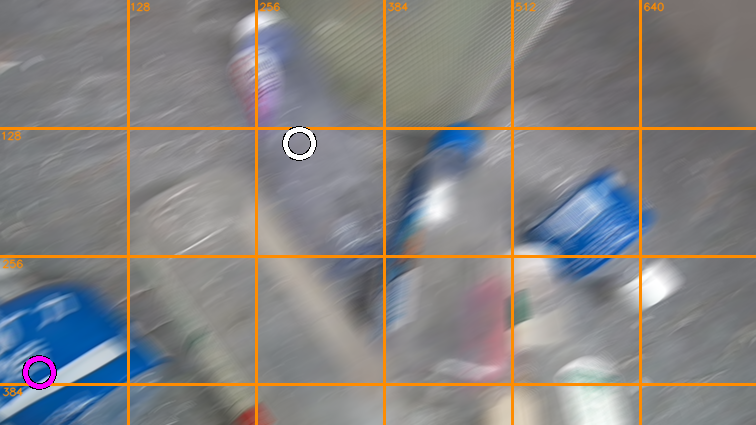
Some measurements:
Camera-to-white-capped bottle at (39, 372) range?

About 0.129 m.

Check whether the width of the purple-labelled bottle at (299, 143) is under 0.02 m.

no

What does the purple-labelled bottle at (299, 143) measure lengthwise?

I'd guess 0.183 m.

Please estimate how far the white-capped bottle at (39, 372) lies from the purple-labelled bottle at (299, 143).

It comes to 0.159 m.

